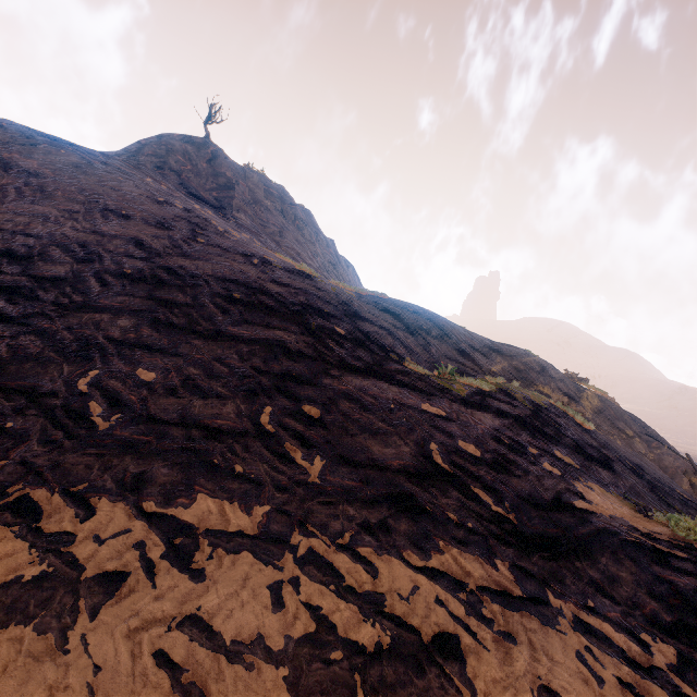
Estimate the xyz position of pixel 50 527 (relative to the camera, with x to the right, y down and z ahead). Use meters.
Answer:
(-2.86, 1.72, 3.35)

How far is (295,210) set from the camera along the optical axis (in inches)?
1312

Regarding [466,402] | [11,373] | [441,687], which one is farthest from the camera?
[466,402]

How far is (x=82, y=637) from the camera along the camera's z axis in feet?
8.33

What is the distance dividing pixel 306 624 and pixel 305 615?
0.25 ft

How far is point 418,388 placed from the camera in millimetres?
8188

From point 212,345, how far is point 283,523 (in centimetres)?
462

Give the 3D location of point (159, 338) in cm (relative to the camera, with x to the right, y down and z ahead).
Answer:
(-398, -22, 734)

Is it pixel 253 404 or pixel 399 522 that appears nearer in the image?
pixel 399 522

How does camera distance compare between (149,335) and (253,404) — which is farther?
(149,335)

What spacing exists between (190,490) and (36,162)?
1757 centimetres

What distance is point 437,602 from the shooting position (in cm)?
351

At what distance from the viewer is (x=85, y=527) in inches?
135

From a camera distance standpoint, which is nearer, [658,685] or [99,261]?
[658,685]

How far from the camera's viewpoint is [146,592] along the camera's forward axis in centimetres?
296

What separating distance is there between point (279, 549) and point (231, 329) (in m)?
5.60

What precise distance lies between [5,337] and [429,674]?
27.2ft

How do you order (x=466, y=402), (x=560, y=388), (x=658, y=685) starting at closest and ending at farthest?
(x=658, y=685) < (x=466, y=402) < (x=560, y=388)

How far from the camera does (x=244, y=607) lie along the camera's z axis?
3.01 meters

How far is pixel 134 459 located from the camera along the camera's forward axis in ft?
14.6

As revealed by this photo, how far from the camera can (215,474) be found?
14.8ft

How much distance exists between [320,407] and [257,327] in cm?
316

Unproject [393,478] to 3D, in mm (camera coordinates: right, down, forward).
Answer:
(684, 1971, 5277)
